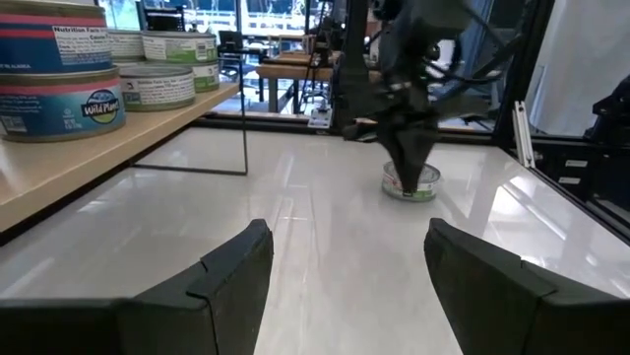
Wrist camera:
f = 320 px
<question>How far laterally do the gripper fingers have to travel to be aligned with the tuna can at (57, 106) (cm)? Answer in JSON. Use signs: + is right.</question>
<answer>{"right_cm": -28.8}</answer>
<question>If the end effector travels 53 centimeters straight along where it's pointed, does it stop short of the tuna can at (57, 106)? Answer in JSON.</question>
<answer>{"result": false}</answer>
